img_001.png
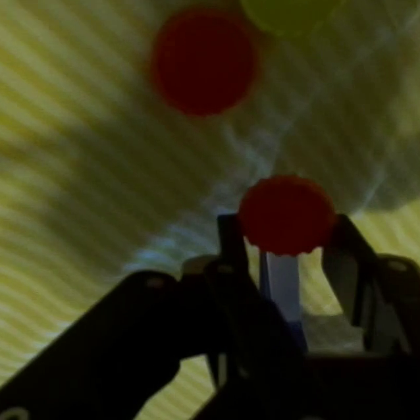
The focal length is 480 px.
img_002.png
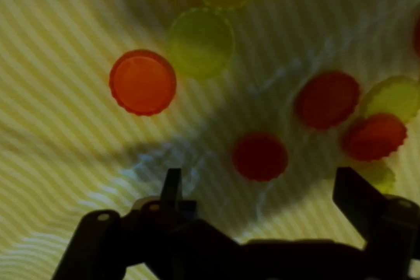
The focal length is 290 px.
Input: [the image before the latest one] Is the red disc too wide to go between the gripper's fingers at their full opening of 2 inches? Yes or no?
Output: no
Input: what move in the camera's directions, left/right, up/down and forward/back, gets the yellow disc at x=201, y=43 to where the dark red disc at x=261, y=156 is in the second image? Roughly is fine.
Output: 1 inch to the right, 2 inches down, 1 inch forward
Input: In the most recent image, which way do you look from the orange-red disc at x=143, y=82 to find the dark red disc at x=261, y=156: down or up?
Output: down
